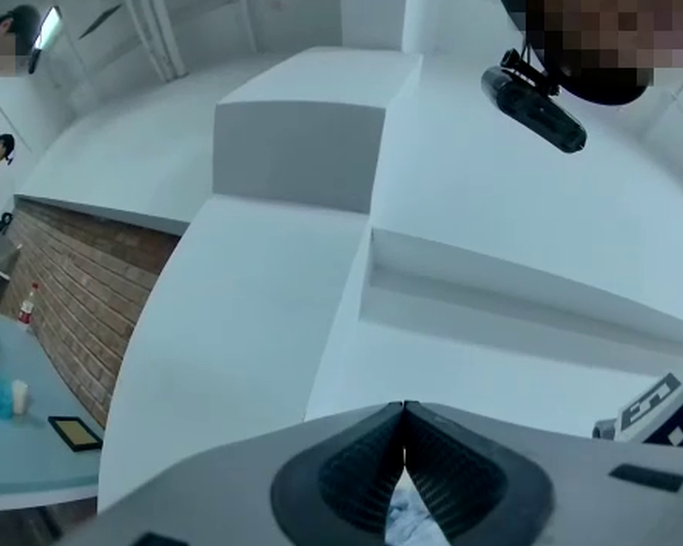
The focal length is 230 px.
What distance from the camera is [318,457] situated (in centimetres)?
6.1

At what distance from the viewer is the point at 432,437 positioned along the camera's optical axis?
0.228ft

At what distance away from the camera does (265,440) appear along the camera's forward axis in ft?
0.238

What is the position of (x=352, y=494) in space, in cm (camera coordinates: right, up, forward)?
(-0.1, -7.5, 6.1)

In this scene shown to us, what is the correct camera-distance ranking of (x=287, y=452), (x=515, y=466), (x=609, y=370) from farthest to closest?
(x=609, y=370) > (x=287, y=452) > (x=515, y=466)

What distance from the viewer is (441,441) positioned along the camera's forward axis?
2.53 inches

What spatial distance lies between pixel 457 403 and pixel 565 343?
0.262 m

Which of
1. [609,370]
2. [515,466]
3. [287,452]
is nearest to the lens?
[515,466]

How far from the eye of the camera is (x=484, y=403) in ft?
0.994

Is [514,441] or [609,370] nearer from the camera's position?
[514,441]

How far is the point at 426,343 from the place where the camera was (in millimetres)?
362

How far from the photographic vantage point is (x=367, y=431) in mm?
74

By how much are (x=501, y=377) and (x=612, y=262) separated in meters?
0.402

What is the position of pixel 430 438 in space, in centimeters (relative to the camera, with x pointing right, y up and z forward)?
(3.1, -6.3, 7.1)

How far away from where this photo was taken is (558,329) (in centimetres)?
32.4

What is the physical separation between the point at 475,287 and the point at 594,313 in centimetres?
30.8

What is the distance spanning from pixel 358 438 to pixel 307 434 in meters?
0.019

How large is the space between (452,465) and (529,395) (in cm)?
40.2

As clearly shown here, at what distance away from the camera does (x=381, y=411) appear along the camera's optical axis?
0.089 metres

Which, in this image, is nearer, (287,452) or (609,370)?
(287,452)

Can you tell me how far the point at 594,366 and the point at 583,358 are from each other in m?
0.036

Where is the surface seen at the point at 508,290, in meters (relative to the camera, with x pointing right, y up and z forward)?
(0.316, -0.031, 0.372)
